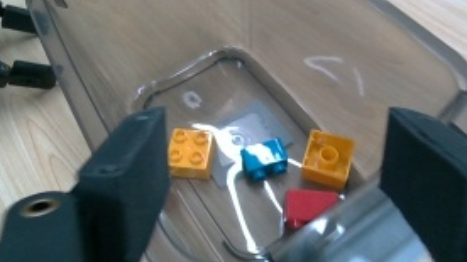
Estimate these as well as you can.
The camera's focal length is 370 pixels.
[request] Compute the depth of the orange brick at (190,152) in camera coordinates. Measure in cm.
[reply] approximately 27.1 cm
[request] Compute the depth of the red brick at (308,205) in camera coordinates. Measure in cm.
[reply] approximately 23.2 cm
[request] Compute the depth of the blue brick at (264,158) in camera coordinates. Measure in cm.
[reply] approximately 27.1 cm
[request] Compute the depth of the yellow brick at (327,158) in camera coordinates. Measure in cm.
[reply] approximately 26.5 cm
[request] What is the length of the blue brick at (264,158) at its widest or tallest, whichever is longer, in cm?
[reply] approximately 3.5 cm
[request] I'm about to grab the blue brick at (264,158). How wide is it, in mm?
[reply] approximately 24 mm
